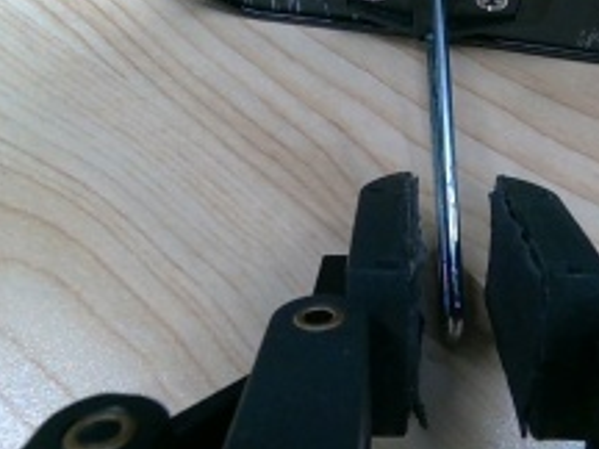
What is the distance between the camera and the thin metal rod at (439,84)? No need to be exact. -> I'd say 0.10 meters.
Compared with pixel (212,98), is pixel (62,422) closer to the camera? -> yes
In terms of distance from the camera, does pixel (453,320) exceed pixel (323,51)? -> no
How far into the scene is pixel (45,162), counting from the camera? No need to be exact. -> 0.13 meters, roughly.
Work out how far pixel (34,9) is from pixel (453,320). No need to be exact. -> Somewhere around 0.12 meters.
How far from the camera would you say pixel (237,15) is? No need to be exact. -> 0.15 meters or so.
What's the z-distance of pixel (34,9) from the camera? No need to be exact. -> Roughly 0.15 meters.
